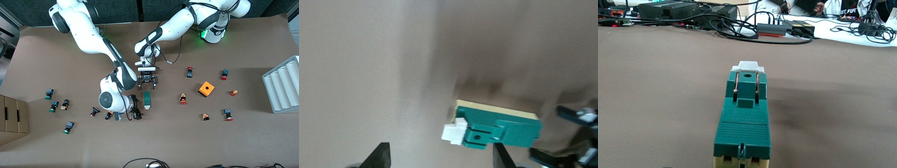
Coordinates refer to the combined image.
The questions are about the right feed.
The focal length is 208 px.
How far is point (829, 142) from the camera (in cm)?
20.8
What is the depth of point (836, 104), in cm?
27.9
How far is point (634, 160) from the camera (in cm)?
17.0
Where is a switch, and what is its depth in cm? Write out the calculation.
Location: (742, 120)
Edges: (720, 117), (768, 117)
Span in the image = 768 - 720 = 48 px
Actual span ≈ 4.2 cm
Distance = focal length · actual span / span in the image = 208 · 4.2 / 48 = 18.2 cm
